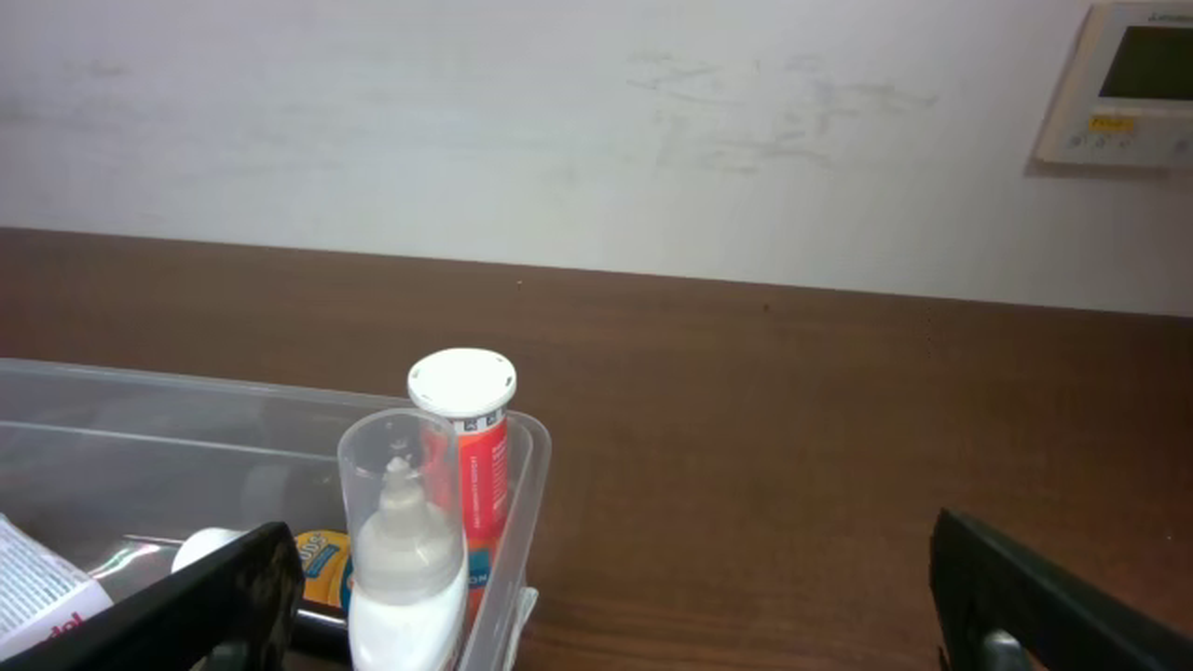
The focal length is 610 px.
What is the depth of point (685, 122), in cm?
55.8
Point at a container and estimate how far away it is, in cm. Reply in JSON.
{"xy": [151, 457], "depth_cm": 27.5}
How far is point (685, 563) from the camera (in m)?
0.304
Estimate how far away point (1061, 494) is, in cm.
36.0
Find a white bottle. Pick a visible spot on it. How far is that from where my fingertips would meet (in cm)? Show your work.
Where the fingertips would meet: at (589, 555), depth ≈ 9.5 cm
White bottle: at (399, 494), depth ≈ 15.2 cm
Forward = object depth − fingertip depth = 15.2 − 9.5 = 5.7 cm
Right of the fingertips ≈ -4.8 cm
Down from the fingertips ≈ 0.6 cm
Straight-line distance = √(forward² + right² + down²) = √(5.7² + (-4.8)² + 0.6²) = 7.5 cm
